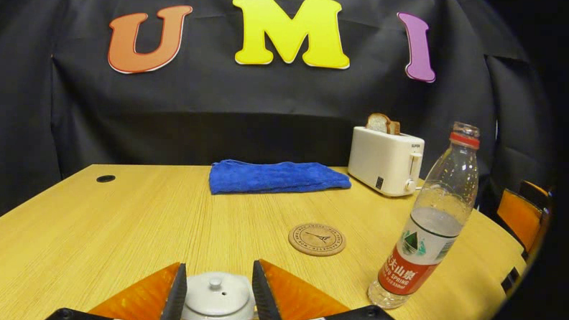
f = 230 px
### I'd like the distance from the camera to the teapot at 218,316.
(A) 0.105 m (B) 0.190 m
(A) 0.105 m

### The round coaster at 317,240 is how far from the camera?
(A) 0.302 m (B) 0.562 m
(A) 0.302 m

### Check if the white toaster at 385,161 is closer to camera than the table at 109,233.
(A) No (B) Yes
(A) No

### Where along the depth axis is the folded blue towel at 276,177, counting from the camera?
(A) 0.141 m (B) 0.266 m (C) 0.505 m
(C) 0.505 m

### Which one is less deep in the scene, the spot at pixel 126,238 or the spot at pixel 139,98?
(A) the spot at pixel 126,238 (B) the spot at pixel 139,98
(A) the spot at pixel 126,238

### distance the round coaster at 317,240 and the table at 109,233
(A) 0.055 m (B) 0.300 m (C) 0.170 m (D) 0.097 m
(B) 0.300 m

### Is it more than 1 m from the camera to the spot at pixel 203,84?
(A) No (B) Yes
(A) No

